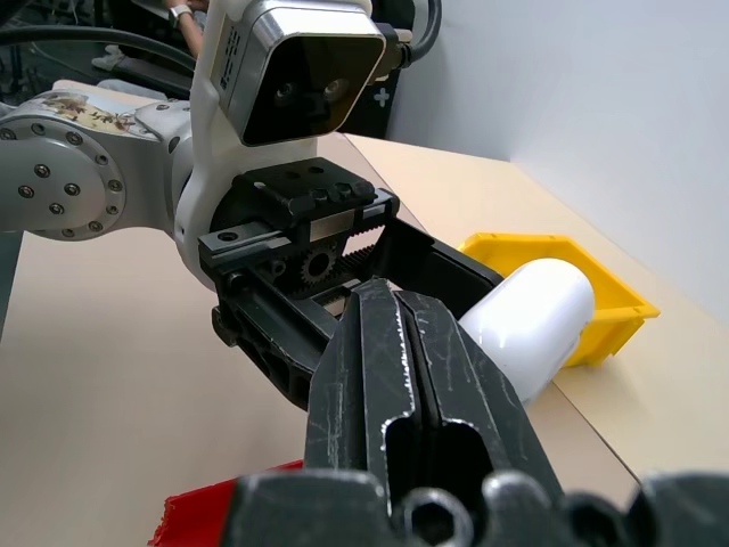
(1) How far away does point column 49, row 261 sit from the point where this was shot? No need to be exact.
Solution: 31 centimeters
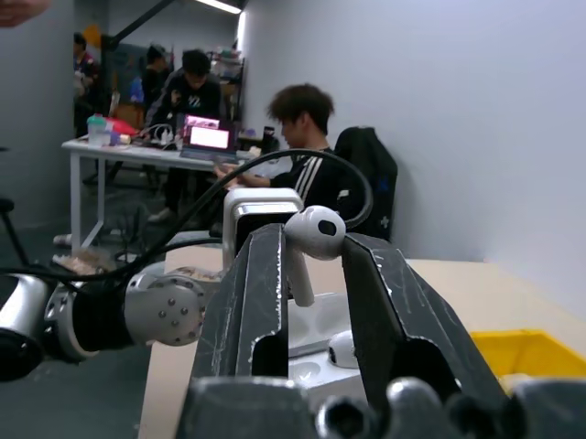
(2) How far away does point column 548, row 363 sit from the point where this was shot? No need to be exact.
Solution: 44 centimeters
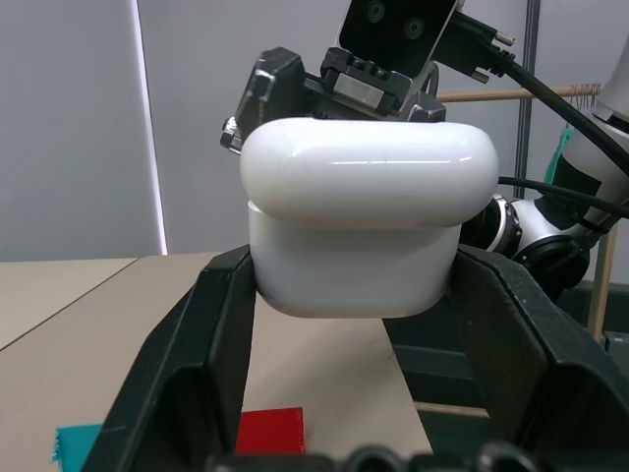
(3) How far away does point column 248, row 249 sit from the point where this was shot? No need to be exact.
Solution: 10 centimeters
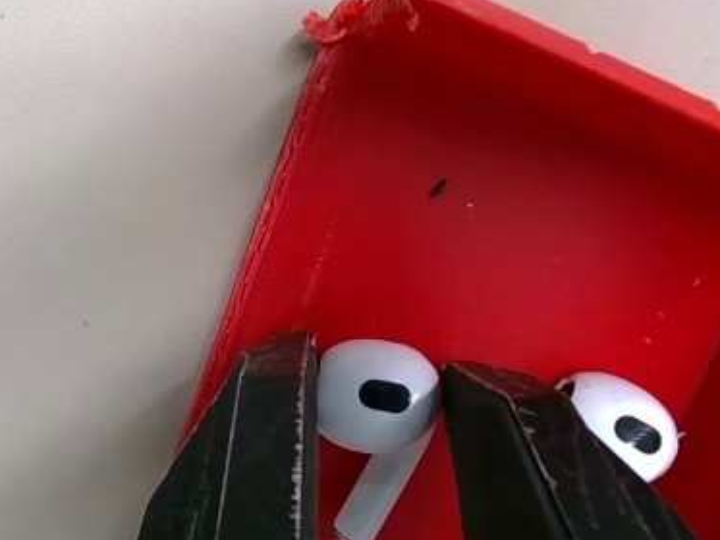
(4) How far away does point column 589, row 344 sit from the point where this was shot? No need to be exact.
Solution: 11 centimeters
